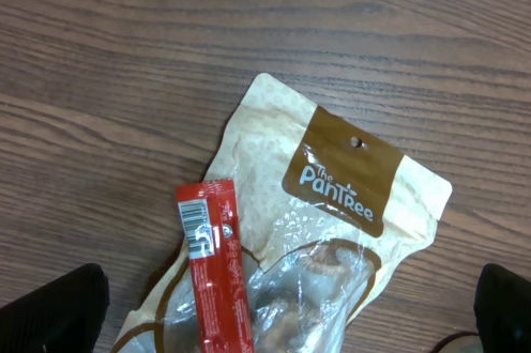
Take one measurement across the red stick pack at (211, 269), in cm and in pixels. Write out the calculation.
Actual size: about 2.7 cm
Endpoints: (192, 272), (241, 265)
Size in the image = sqrt((241 - 192)^2 + (272 - 265)^2) = 49 px
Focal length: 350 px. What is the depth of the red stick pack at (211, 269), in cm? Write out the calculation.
Depth = focal length * actual size / size in the image = 350 * 2.7 / 49 = 19.3 cm
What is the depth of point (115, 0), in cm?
21.0
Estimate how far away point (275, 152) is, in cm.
20.5
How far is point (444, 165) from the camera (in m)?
0.244
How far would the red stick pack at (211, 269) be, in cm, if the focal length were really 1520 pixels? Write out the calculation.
Depth = focal length * actual size / size in the image = 1520 * 2.7 / 49 = 83.8 cm
